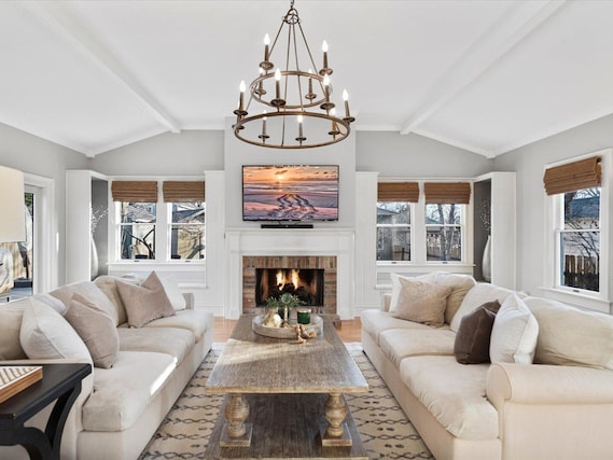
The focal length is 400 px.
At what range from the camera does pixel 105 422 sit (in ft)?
6.22

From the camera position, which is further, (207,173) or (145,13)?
(207,173)

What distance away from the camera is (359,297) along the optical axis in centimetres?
593

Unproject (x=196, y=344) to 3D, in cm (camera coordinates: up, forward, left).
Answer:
(-99, 342, 95)

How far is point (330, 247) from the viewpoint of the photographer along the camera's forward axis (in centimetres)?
558

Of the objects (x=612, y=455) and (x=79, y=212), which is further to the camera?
(x=79, y=212)

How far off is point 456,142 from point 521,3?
3.31 m

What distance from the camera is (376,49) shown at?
3789mm

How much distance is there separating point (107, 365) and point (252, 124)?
3.98 meters

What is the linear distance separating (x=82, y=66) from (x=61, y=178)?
2.29 metres

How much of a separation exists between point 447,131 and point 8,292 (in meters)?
6.14

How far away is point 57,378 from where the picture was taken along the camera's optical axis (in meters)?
1.66

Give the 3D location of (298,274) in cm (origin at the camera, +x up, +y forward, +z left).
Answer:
(-64, 582, 11)

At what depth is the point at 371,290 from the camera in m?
5.94

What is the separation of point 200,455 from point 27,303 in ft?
4.23

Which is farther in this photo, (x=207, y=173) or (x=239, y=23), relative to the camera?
(x=207, y=173)

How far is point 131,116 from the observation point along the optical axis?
5259 mm

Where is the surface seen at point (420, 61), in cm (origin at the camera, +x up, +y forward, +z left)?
(167, 404, -113)

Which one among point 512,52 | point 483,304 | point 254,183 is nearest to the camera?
point 483,304

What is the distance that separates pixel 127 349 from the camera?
2.76 metres

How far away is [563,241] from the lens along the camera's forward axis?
196 inches

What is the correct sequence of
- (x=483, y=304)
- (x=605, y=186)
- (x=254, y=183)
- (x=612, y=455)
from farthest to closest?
(x=254, y=183) → (x=605, y=186) → (x=483, y=304) → (x=612, y=455)

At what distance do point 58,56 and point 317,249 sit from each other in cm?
363
